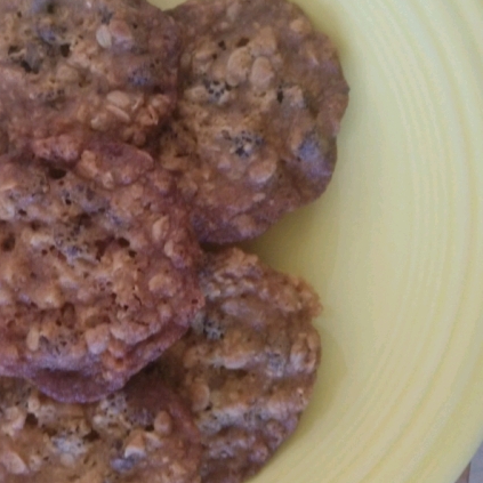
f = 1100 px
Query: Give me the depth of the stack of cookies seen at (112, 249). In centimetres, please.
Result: approx. 32.6cm
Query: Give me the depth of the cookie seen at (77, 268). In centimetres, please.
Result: approx. 32.5cm
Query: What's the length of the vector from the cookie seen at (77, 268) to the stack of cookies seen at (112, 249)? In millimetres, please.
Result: approx. 12mm
